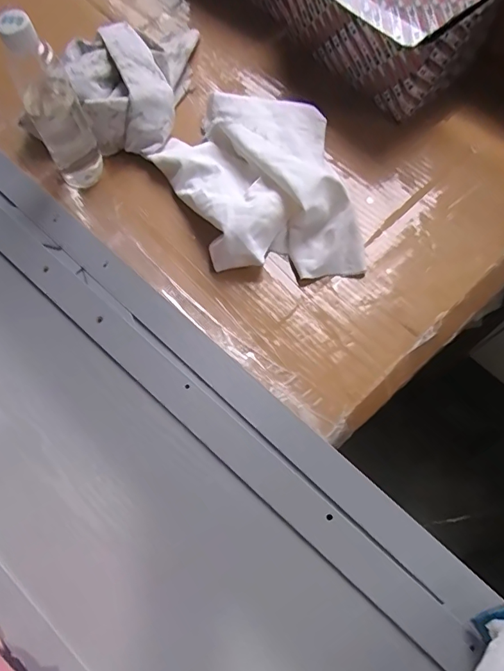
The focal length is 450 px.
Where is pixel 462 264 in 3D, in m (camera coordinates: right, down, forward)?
(0.247, -0.079, 0.574)

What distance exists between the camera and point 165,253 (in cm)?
57.3

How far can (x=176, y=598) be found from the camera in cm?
42.1

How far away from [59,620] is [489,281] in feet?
1.975

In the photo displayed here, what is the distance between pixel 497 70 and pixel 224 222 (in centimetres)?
44.9

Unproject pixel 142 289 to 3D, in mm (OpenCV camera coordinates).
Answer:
(-134, -50, 540)

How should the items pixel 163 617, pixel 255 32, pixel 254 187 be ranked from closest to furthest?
pixel 163 617 < pixel 254 187 < pixel 255 32

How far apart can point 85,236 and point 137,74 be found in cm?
22.6

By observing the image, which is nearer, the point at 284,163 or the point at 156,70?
the point at 284,163

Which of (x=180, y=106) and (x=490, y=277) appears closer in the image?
(x=490, y=277)

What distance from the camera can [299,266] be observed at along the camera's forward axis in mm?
560

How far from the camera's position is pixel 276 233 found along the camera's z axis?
1.863 ft

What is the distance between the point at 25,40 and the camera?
452 mm

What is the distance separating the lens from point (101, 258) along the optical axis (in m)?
0.543

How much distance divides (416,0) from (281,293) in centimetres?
37.4

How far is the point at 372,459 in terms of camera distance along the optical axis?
133.9cm

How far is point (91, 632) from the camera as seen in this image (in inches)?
15.38

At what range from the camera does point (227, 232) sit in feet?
1.742

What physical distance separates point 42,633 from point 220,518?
19.8 cm

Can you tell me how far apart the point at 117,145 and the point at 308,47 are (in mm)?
324

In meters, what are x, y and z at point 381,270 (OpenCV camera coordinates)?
(0.153, -0.073, 0.574)

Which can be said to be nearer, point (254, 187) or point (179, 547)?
point (179, 547)

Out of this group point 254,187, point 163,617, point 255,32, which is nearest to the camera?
point 163,617
